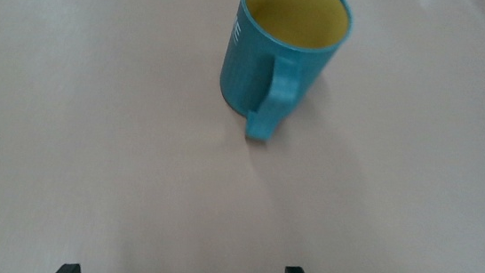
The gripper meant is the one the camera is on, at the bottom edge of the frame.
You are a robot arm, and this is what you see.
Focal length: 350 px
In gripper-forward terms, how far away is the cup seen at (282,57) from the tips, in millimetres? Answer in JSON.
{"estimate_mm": 67}
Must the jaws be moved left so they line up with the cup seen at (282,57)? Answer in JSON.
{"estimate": false}
